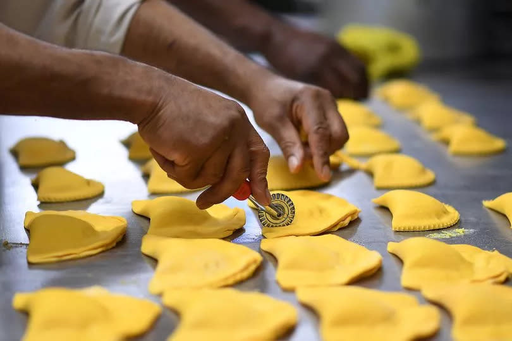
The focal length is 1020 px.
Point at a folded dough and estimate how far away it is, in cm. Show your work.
Location: (447, 263)
Opposite edges: (387, 250), (509, 269)
Span in pixels = sqrt((509 - 387)^2 + (269 - 250)^2) = 123 px
Real span ≈ 11.0 cm
Distance = focal length * real span / span in pixels = 1020 * 11.0 / 123 = 91.2 cm
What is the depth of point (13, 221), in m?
1.04
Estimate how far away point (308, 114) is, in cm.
114.3
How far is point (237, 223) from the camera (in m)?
1.02
